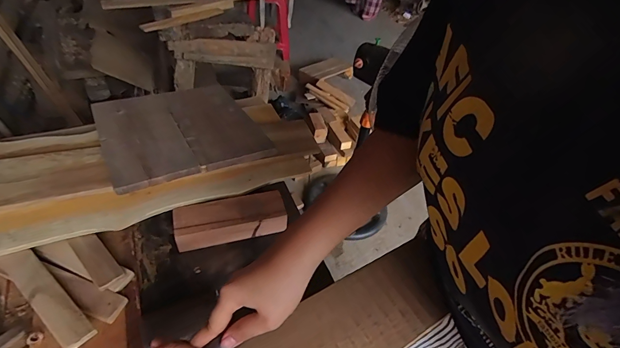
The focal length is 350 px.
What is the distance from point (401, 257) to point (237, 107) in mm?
454

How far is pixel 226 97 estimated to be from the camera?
2.576ft

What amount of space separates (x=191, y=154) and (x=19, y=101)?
1404 mm

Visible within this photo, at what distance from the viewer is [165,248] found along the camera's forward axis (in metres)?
0.562

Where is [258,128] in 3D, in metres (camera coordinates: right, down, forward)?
(-0.106, -0.094, 0.706)

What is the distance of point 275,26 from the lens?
2.611 meters

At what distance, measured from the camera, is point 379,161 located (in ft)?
1.276

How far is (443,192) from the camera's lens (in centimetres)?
27.2

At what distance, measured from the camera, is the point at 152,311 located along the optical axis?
474 millimetres

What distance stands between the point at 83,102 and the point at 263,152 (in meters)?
1.437

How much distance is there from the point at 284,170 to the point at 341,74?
2075 mm

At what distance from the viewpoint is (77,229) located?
505 millimetres

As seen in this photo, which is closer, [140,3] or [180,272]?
[180,272]

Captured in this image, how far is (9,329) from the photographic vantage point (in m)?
0.431

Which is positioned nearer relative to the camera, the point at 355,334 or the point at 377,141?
the point at 377,141

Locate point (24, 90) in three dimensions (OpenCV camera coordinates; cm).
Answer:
(-124.3, -36.2, 150.1)

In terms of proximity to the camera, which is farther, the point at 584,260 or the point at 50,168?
the point at 50,168

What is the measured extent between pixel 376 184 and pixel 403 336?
234 millimetres

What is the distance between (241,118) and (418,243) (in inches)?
16.74

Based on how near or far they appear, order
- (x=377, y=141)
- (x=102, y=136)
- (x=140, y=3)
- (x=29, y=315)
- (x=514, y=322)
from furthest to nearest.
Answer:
1. (x=140, y=3)
2. (x=102, y=136)
3. (x=29, y=315)
4. (x=377, y=141)
5. (x=514, y=322)

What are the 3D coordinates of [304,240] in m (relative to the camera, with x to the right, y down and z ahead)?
(-0.006, 0.068, 0.356)

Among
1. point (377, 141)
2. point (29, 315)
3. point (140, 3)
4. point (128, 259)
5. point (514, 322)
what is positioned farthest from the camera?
point (140, 3)

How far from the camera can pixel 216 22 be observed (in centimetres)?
150.8
